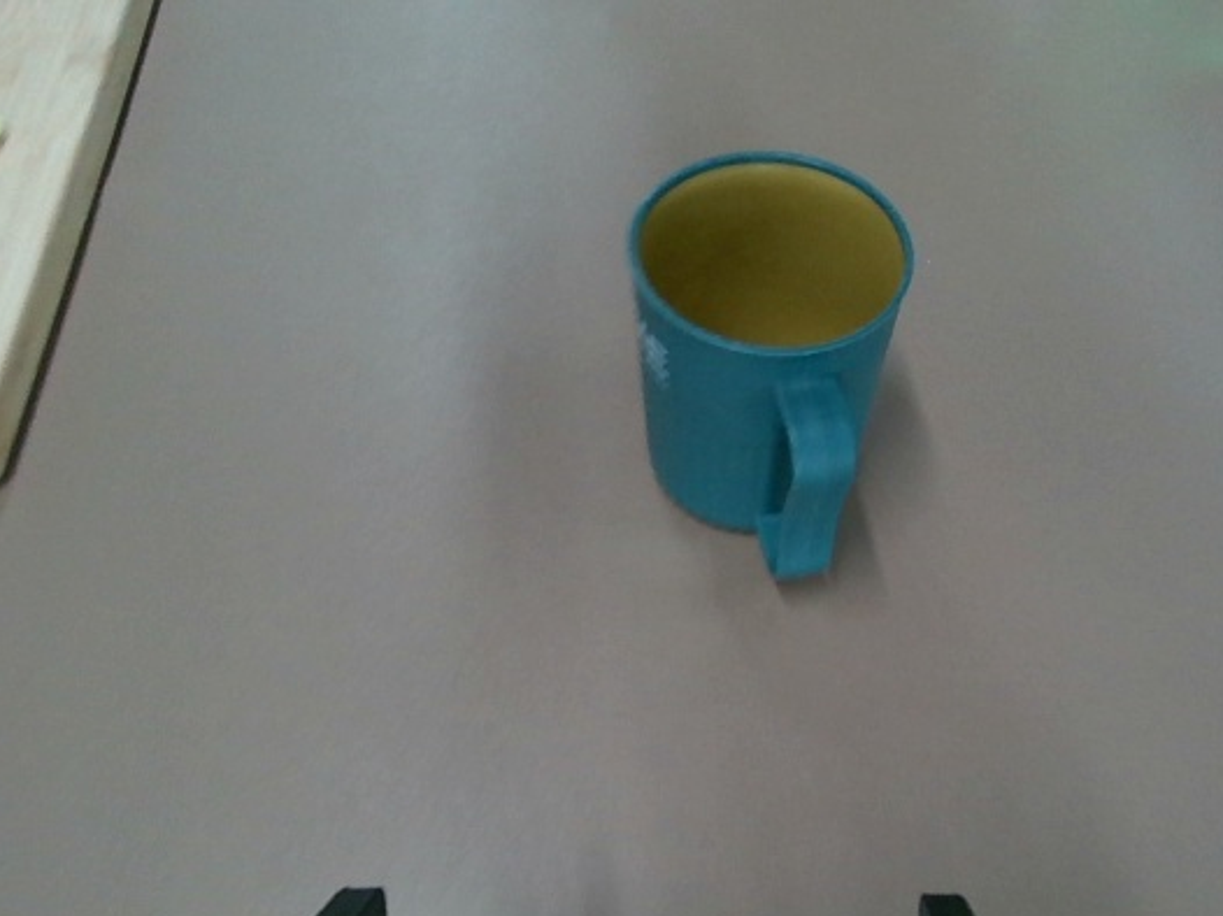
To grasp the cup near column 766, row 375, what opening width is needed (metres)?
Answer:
About 0.072 metres across.
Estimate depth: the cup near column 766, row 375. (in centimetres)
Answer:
The depth is 24.3 centimetres.
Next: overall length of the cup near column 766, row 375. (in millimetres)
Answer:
I'd say 117 millimetres.
